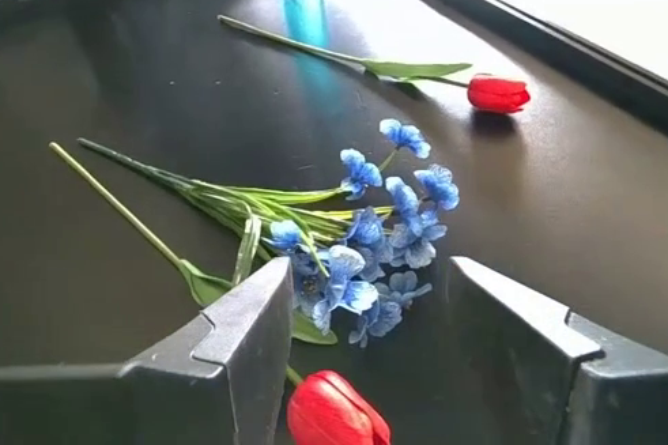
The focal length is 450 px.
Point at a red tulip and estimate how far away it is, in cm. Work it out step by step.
Pixel: (497, 95)
Edge pixels: (469, 91), (530, 98)
Span in the image = √((530 - 469)² + (98 - 91)²) = 61 px
True span ≈ 4.6 cm
Depth = focal length × true span / span in the image = 450 × 4.6 / 61 = 33.9 cm
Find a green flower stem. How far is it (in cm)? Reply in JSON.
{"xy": [227, 21], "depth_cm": 48.3}
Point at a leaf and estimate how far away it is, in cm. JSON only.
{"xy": [393, 70], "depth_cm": 39.0}
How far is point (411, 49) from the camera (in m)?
0.435
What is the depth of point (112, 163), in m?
0.338
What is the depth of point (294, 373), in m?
0.222
